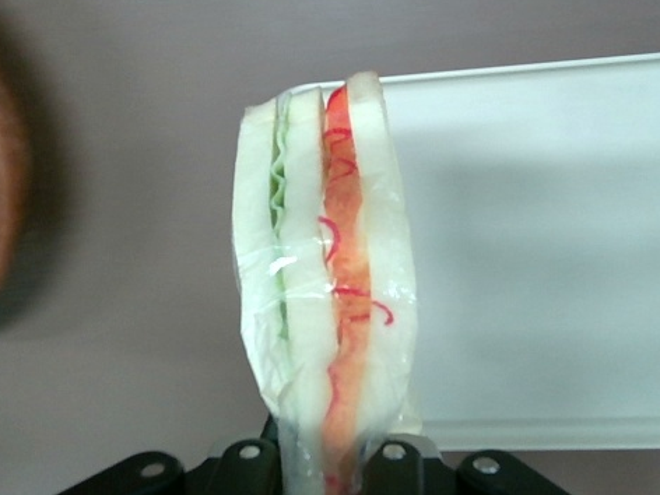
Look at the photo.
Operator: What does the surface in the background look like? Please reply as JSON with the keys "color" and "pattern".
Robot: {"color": "grey", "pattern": "plain"}
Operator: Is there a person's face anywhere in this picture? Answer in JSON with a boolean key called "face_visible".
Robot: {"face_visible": false}
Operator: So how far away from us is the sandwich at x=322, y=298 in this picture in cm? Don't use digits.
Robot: Fourteen centimetres
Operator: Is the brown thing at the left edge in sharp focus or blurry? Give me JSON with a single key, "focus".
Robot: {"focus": "blurry"}
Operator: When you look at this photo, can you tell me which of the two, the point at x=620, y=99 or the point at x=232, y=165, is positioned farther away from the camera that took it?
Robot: The point at x=232, y=165
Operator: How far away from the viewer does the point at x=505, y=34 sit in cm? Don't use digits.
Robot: Thirty-one centimetres
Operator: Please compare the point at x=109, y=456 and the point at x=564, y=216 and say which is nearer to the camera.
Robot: The point at x=564, y=216
